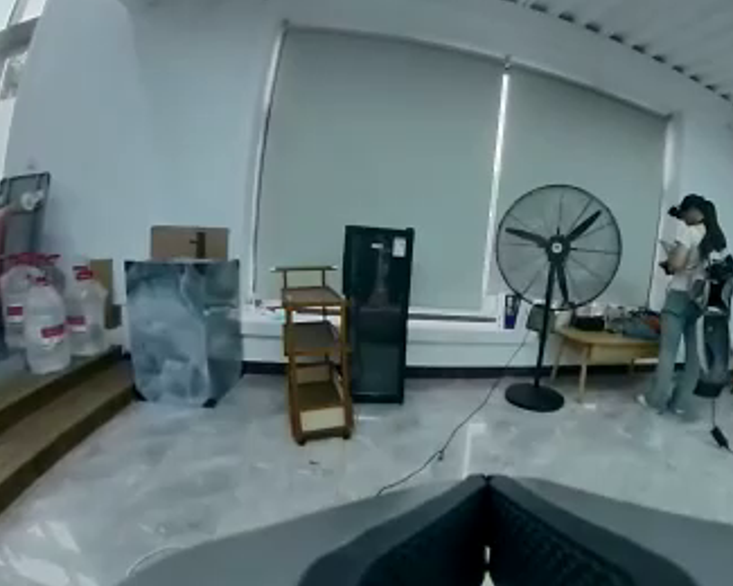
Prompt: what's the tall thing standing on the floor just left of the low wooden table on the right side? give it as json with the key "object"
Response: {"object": "black pedestal fan"}

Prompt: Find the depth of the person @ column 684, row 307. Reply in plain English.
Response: The distance from the camera to the person @ column 684, row 307 is 155 cm.

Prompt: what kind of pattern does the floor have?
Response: glossy grey marble-like veining

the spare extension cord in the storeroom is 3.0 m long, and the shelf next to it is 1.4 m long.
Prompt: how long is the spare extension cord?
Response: the spare extension cord is 3.0 m long.

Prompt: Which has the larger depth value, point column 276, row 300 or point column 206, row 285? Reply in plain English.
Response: Seen from the camera, of point column 276, row 300 and point column 206, row 285 the further one is point column 276, row 300.

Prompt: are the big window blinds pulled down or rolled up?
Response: the blinds are pulled down.

